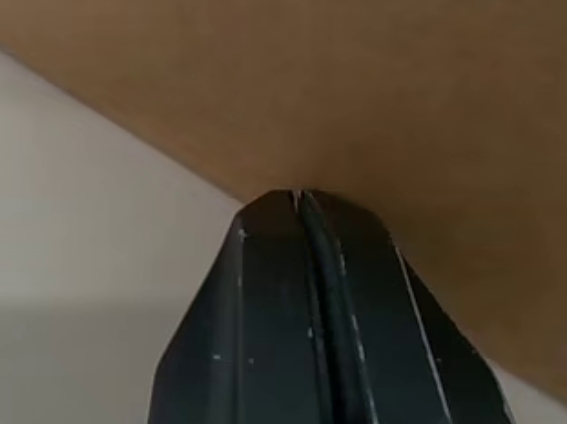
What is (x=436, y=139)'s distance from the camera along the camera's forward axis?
0.08m

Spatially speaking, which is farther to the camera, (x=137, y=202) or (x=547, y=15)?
(x=137, y=202)

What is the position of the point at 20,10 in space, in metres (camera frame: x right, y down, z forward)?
(-0.041, -0.031, 0.108)

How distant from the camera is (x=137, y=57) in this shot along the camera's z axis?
0.10 metres

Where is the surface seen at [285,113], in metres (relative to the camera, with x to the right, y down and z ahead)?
(0.000, -0.012, 0.090)

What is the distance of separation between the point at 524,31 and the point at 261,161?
0.04 metres

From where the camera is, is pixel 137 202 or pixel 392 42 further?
pixel 137 202

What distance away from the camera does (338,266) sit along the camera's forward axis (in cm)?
7.0

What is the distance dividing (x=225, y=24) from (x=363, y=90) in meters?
0.02

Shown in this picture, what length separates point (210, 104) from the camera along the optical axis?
0.319 ft

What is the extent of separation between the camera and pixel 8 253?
97mm

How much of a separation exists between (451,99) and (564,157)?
0.042ft

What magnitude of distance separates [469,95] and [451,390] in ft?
0.10

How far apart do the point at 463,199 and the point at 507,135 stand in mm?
11

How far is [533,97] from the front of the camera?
0.07m

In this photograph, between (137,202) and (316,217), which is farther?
(137,202)

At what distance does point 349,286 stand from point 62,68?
0.07 m

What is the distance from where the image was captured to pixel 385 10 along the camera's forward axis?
2.92 inches

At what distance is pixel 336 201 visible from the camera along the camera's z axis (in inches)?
3.17

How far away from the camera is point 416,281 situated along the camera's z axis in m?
0.07

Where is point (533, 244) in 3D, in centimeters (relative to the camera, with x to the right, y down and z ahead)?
(2.8, 0.4, 8.3)
